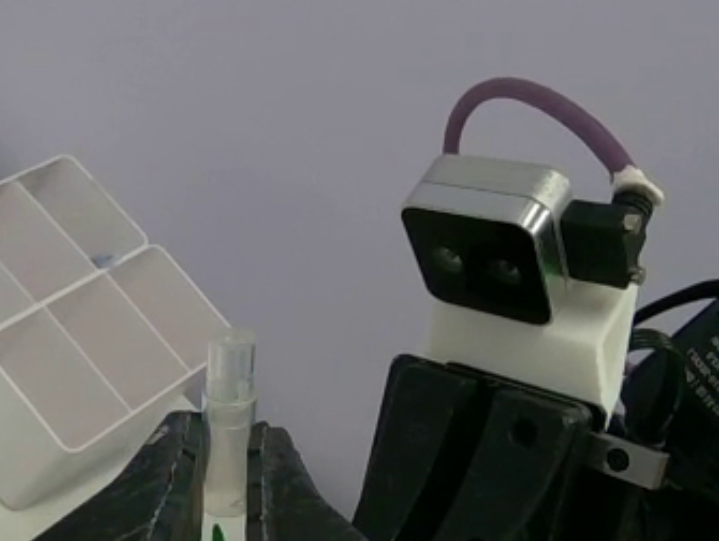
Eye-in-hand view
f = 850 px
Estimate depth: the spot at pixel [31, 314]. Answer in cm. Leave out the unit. 52.4
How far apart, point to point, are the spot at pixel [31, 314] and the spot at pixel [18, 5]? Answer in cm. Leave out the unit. 37.4
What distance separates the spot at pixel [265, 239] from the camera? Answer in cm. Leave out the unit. 74.7
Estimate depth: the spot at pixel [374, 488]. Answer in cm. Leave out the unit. 22.8
